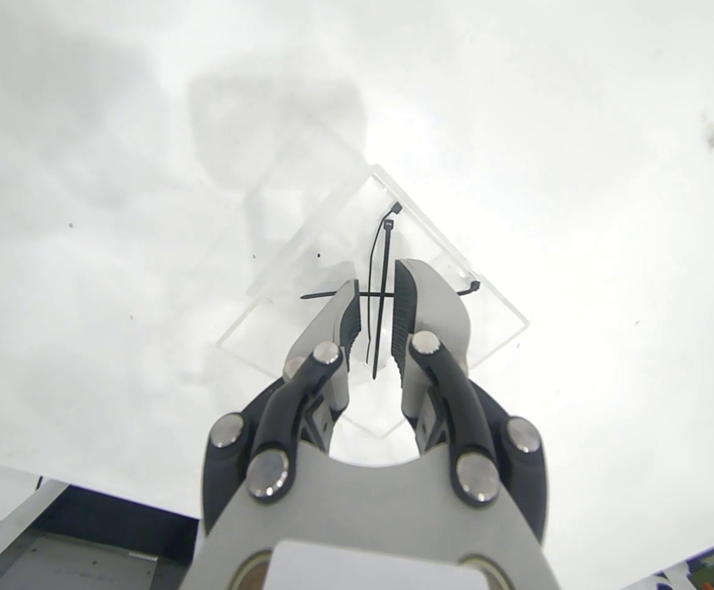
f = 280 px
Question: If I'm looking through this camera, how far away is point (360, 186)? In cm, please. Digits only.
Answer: 12.5

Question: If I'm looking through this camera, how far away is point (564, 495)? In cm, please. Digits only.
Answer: 25.8

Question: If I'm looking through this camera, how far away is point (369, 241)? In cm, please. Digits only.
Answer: 13.8

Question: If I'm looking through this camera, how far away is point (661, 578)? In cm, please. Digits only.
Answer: 126.6

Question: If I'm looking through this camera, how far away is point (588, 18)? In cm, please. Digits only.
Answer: 9.7

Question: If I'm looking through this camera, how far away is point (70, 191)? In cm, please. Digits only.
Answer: 12.4

